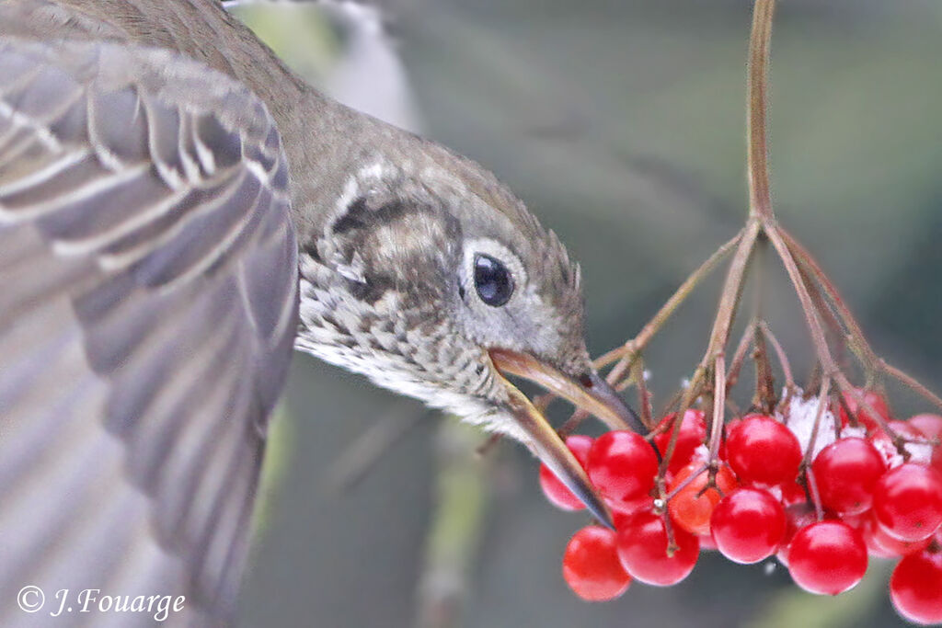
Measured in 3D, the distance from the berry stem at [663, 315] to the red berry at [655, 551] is 26 millimeters.
